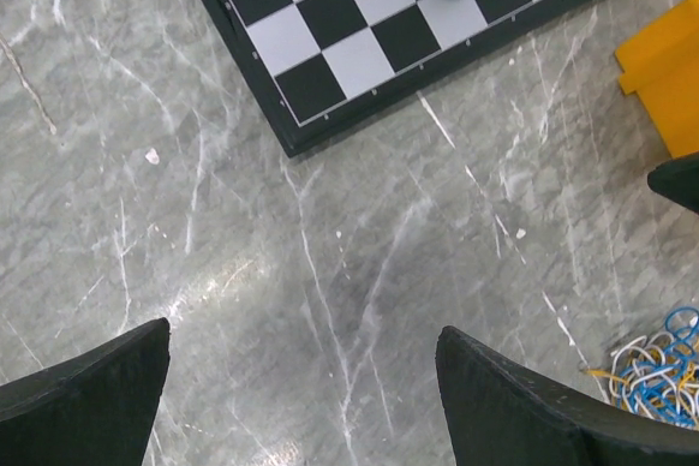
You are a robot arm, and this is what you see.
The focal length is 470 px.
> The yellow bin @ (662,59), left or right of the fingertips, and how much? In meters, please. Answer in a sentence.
It comes to 0.220 metres to the right.
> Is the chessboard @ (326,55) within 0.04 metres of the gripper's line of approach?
yes
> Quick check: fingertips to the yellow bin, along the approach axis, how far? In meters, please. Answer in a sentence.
That'd be 0.216 metres.
